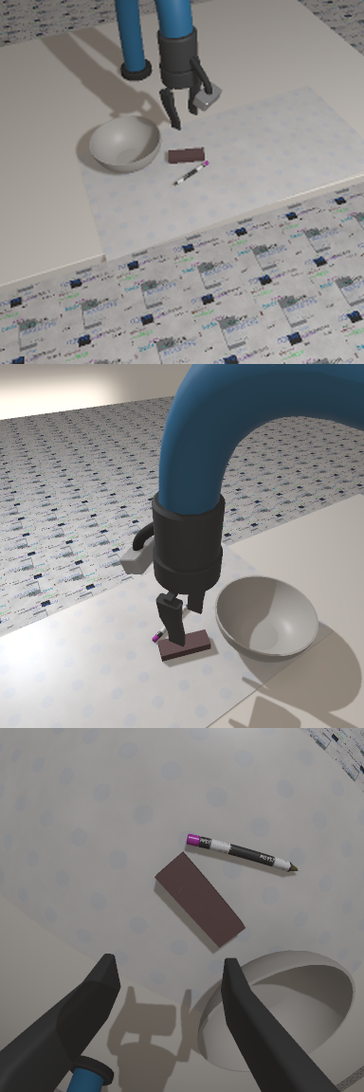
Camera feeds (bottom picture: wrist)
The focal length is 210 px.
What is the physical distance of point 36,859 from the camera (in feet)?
0.566

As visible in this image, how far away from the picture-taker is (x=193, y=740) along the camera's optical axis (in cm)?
13.5

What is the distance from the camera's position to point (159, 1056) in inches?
10.54

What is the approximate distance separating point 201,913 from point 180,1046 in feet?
0.686

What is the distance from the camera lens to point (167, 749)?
138mm

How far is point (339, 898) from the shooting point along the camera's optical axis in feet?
0.572

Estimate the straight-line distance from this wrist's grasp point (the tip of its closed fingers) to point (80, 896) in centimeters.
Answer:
13.1

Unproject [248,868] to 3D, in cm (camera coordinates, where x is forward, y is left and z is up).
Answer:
(17.0, -5.6, 3.5)

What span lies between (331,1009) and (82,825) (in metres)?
0.312

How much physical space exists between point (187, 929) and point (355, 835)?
197 millimetres

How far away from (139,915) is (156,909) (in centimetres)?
1.7

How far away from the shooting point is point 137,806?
0.512 ft

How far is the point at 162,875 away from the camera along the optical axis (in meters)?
0.160

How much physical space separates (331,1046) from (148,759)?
516 millimetres

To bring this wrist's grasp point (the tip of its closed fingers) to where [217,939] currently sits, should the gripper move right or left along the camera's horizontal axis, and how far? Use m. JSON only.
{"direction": "right", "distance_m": 0.037}

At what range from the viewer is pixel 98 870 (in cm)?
17.5

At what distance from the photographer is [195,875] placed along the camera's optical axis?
0.522 ft

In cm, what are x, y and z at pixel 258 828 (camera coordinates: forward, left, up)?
(15.8, -6.3, 6.9)

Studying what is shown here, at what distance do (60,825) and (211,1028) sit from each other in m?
0.250

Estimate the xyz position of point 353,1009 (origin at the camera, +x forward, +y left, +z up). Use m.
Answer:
(0.234, -0.276, -0.162)
